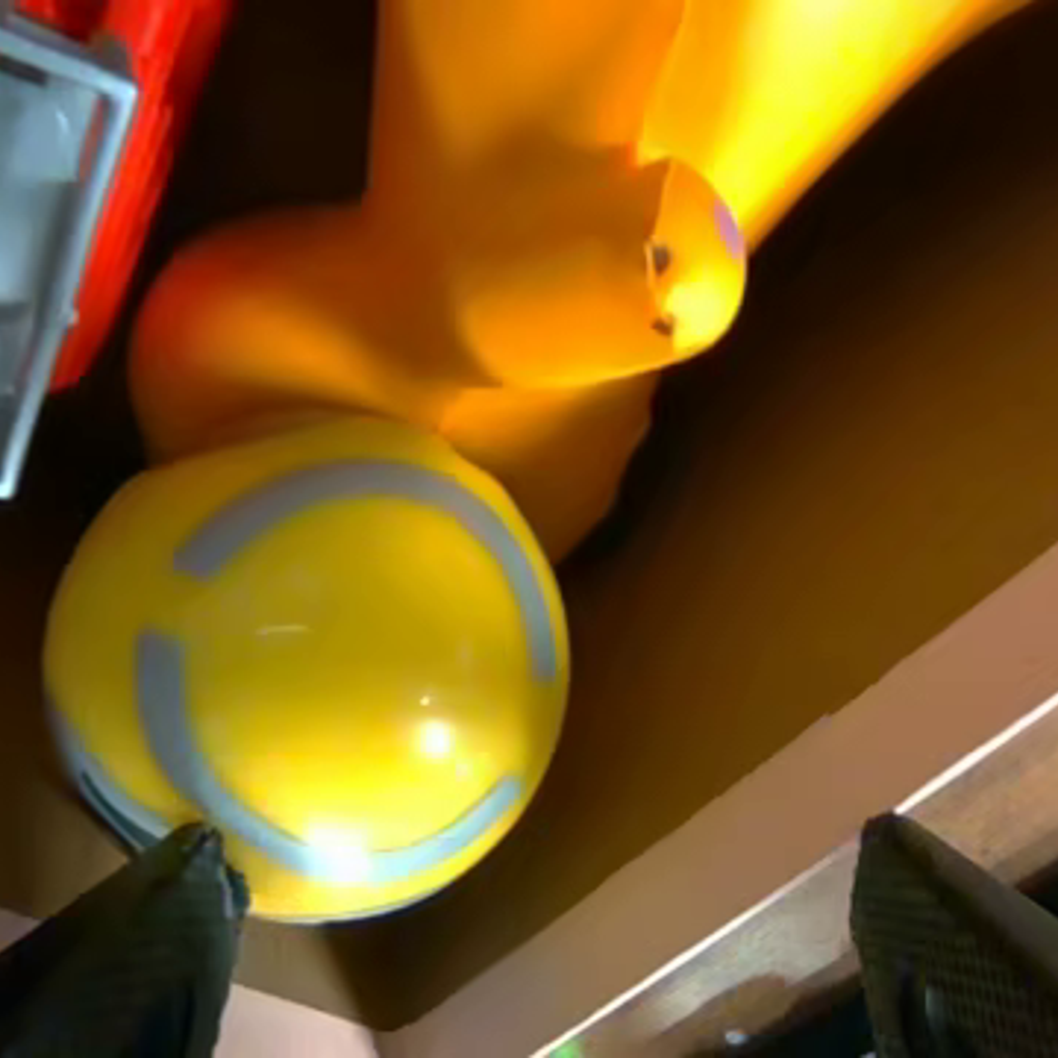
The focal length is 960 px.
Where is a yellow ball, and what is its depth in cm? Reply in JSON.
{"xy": [310, 642], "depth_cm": 9.5}
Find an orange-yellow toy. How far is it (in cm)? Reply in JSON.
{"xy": [404, 348], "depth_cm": 10.4}
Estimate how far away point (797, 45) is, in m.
0.089
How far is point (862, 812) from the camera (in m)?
0.097
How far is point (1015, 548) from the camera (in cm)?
9.7
